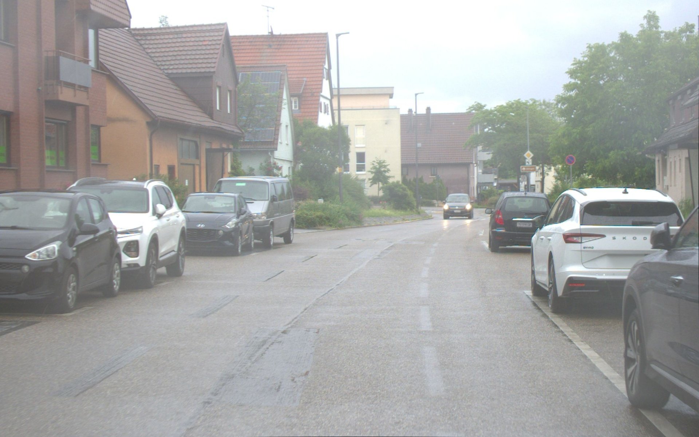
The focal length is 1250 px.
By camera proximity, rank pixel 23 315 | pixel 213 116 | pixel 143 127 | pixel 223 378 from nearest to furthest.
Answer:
pixel 223 378, pixel 23 315, pixel 143 127, pixel 213 116

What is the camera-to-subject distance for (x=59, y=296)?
14.8 metres

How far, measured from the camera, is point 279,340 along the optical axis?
1336 centimetres

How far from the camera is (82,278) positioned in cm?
1529

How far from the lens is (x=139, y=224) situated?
18876 mm

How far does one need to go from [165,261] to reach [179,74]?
1368 inches

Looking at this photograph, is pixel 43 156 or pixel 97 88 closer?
pixel 43 156

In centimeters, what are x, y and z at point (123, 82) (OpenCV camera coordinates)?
(-771, -452, 4299)

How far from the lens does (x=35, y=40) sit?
31.7 meters

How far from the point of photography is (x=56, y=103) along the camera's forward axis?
32.8 m

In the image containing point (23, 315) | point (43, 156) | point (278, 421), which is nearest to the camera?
point (278, 421)

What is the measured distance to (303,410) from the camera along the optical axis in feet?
29.8

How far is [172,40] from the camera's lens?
5516 centimetres

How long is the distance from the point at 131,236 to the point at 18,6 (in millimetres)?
14370

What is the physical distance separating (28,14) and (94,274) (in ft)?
56.8

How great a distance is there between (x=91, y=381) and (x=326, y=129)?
214ft

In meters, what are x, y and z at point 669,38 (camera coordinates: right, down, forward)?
(15.53, -8.39, 60.09)

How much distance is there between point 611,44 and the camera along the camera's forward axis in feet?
194

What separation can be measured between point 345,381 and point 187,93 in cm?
4187

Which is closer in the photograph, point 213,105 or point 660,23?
point 213,105

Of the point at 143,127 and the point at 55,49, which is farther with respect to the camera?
the point at 143,127

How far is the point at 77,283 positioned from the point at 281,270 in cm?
961

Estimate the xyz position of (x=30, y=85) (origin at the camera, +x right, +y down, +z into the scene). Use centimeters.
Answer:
(-784, -315, 3085)
